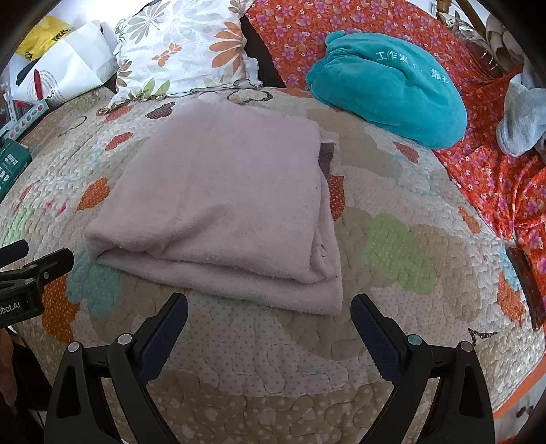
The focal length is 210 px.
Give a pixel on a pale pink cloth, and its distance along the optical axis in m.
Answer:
[225,208], 0.139 m

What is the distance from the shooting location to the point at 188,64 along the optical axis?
0.354m

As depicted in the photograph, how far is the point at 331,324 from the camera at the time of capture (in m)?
0.133

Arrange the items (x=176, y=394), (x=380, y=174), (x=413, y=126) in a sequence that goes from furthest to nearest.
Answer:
(x=413, y=126), (x=380, y=174), (x=176, y=394)

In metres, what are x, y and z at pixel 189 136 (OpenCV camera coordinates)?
(-0.084, -0.103, 0.193)

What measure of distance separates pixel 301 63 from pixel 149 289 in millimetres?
612

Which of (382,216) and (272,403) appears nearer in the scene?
(272,403)

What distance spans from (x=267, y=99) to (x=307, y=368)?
0.453 metres

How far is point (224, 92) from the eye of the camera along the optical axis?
0.401m

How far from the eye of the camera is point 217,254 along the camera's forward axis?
12.6 cm

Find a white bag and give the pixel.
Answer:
[65,75]

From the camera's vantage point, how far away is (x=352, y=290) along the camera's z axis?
150 mm

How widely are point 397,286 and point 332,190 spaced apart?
4.90 inches

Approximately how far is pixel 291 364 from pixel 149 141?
0.249 m

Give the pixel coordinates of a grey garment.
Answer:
[522,116]

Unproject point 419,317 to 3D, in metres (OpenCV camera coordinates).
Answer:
(0.128, 0.071, 0.135)

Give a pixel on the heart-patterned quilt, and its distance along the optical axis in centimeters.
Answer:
[396,253], 17.5 centimeters

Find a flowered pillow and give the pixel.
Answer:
[184,51]

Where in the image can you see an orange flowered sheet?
(491, 178)

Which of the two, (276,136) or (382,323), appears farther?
(276,136)

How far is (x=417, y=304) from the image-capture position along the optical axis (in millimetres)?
143

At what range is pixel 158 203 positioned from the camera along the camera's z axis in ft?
0.472

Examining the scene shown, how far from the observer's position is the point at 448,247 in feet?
0.610
